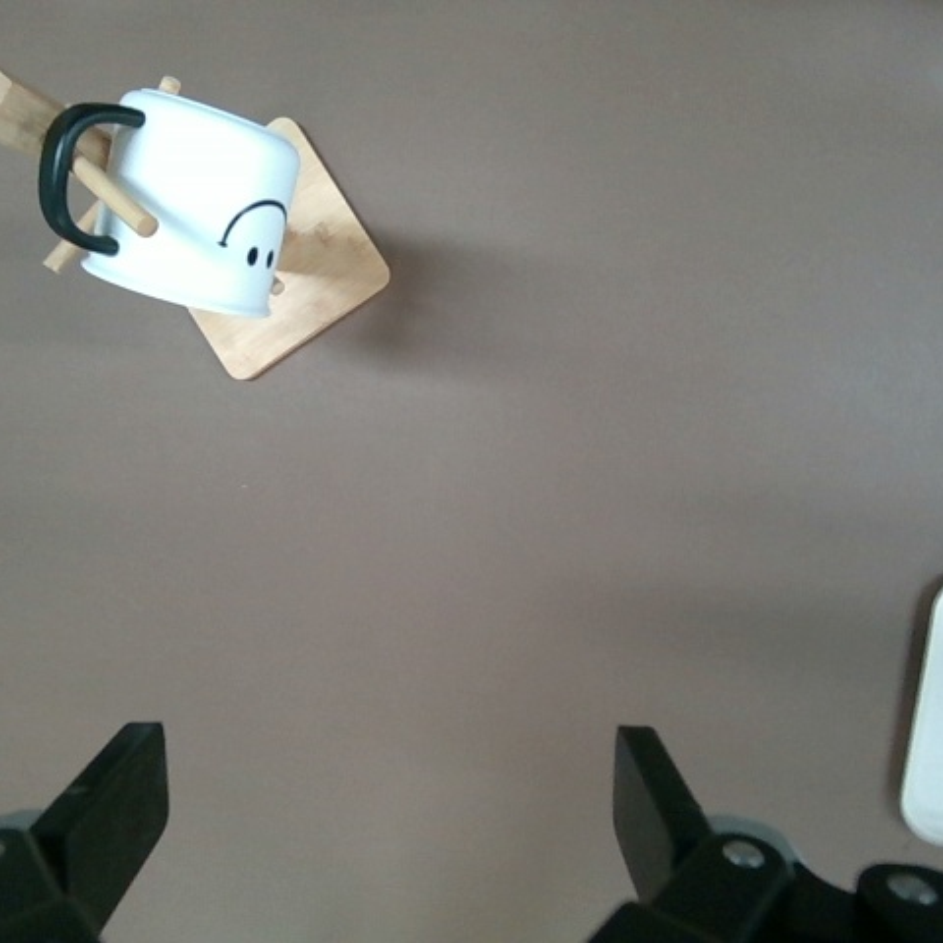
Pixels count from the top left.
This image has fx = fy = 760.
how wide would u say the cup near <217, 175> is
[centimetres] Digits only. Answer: 10.7
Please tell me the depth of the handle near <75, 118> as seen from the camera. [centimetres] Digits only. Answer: 31.4
